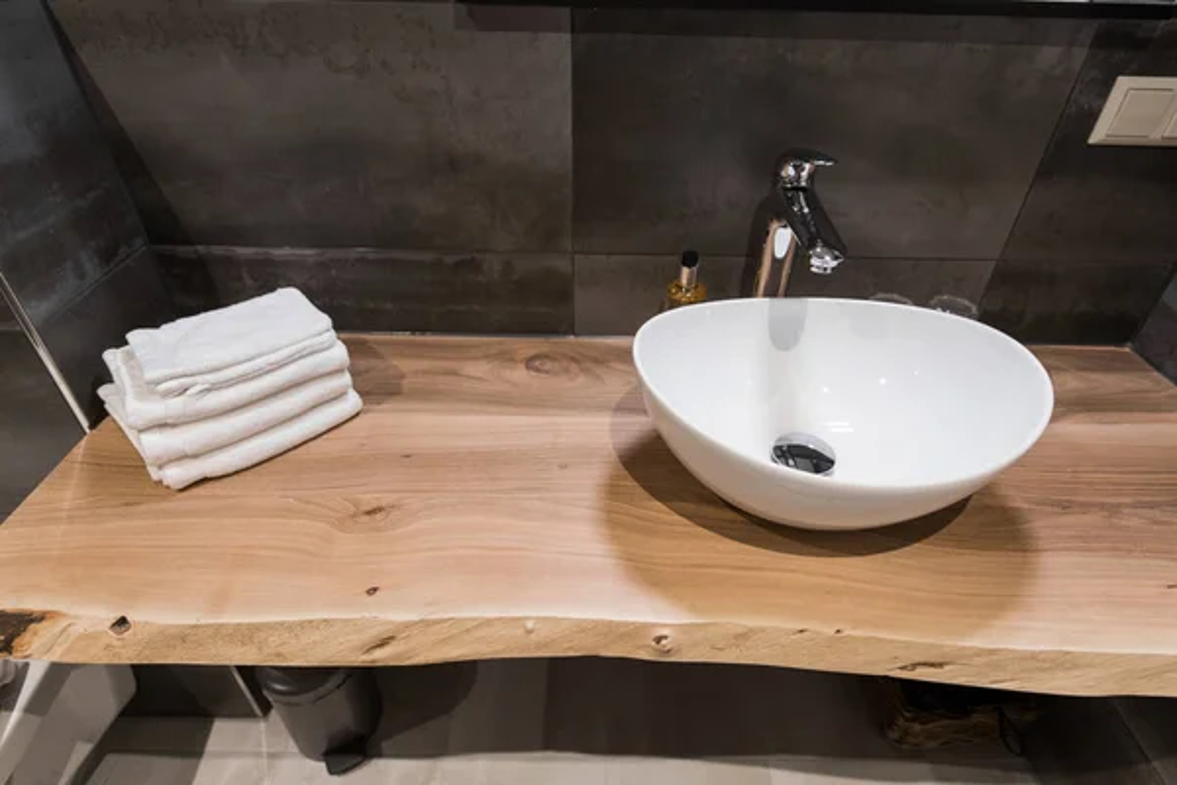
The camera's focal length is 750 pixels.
Let me know the length of the stack of white towel at pixel (230, 387). (in meters) A rough figure will do. 0.24 m
What size is the oval sink bowl at pixel (838, 405) along its longest edge? (in meters) A rough figure will do. 0.43 m
